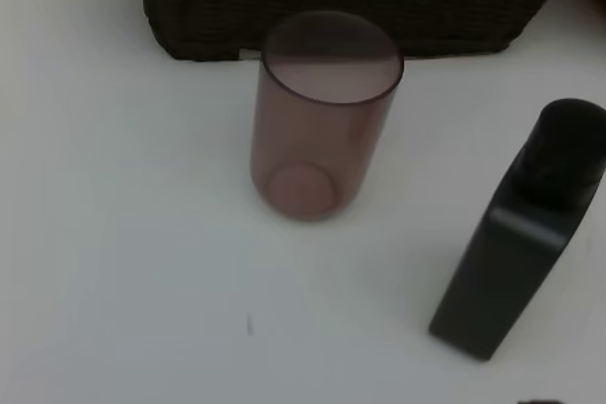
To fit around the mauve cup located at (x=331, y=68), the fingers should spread 0.062 metres.
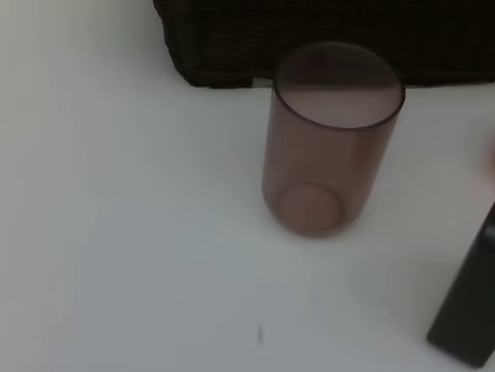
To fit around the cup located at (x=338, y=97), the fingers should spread 0.063 metres.
